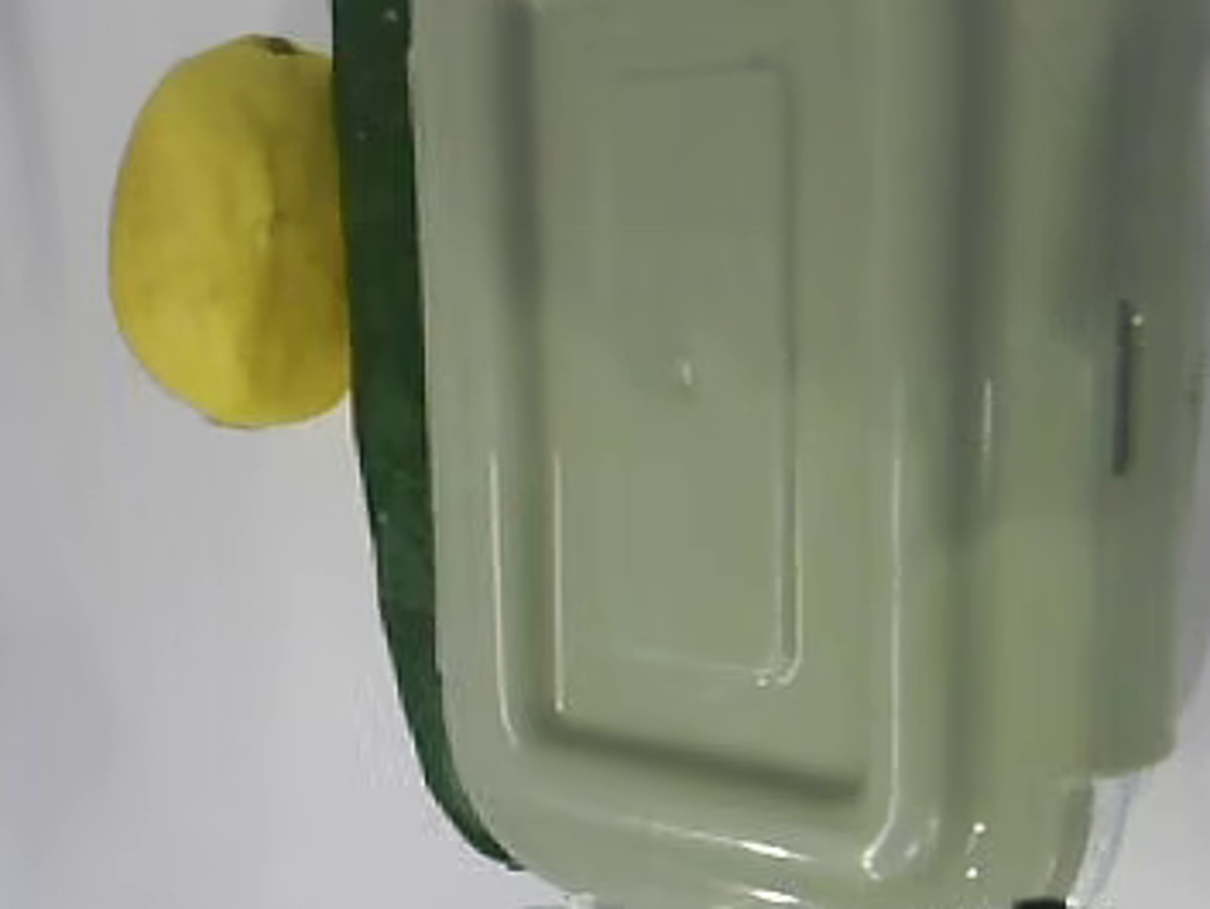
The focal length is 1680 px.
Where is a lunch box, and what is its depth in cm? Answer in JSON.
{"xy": [752, 420], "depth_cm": 20.3}
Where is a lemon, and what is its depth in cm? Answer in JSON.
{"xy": [231, 234], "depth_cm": 28.5}
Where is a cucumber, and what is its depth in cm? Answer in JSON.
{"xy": [389, 420], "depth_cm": 27.1}
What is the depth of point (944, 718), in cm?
19.6
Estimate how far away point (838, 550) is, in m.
0.199
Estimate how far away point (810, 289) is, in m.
0.194
